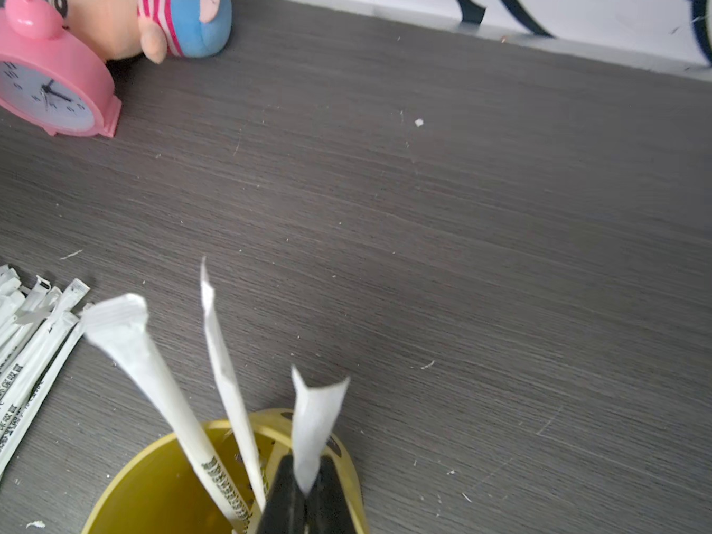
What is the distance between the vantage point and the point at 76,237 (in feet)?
1.034

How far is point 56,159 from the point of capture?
13.24 inches

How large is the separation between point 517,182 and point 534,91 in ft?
0.308

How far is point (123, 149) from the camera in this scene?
34.0cm

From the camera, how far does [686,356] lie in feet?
0.975

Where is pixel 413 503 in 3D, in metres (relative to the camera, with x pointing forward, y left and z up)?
(0.264, -0.040, -0.161)

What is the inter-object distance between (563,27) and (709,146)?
16.0cm

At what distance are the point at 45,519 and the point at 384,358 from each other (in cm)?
29.7

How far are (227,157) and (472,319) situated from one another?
26.4 cm

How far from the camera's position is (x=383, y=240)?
1.045ft

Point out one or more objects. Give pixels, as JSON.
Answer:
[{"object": "yellow cup", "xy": [153, 495]}]

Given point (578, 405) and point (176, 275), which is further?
point (176, 275)

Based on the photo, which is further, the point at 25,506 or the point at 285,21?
the point at 285,21

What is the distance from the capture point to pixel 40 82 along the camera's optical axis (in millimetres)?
282

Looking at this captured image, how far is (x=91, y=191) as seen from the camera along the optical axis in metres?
0.327

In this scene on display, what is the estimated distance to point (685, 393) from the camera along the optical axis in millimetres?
290

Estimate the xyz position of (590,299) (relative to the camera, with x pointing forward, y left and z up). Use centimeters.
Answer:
(30.8, -18.4, -2.4)
